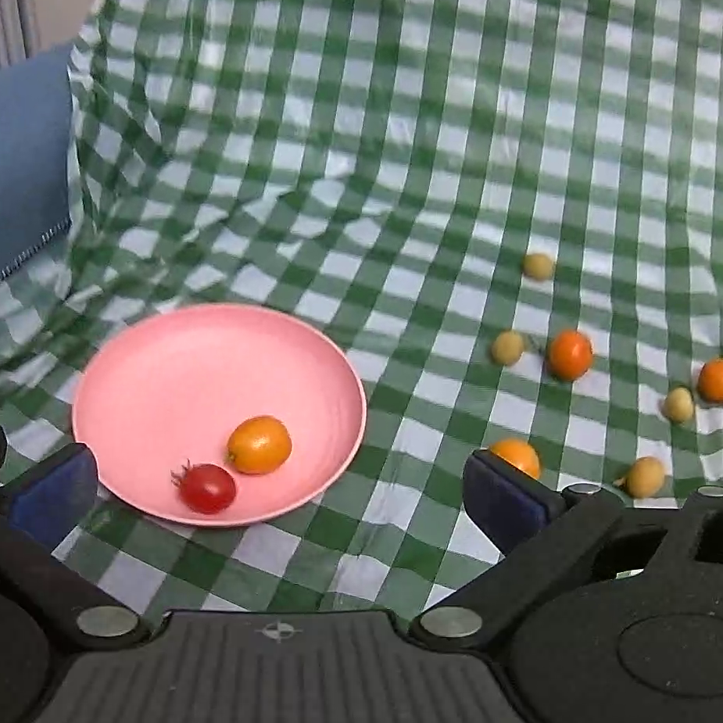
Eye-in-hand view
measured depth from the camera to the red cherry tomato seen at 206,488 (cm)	33.0
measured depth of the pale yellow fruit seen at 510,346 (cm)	44.4
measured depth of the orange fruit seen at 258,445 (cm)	35.2
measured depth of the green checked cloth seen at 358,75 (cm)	64.9
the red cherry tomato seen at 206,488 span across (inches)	1.3
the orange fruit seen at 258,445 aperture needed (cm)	4.0
